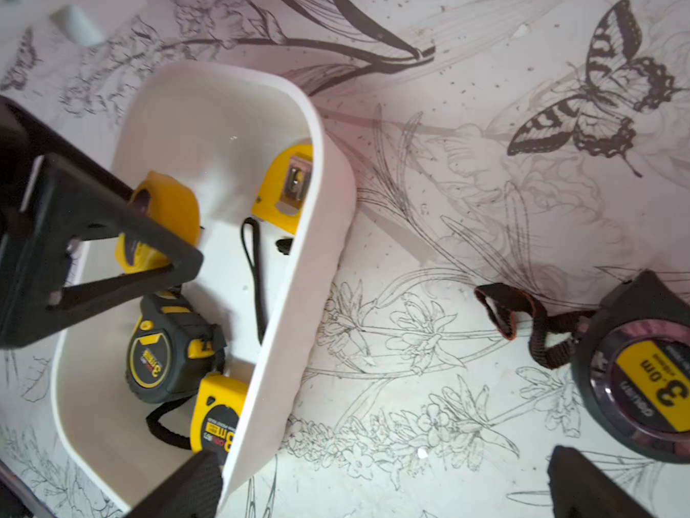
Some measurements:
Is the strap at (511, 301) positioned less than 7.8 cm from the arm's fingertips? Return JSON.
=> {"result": false}
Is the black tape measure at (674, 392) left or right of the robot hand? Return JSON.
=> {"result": "right"}
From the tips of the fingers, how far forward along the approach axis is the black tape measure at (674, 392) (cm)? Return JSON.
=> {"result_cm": 3.9}
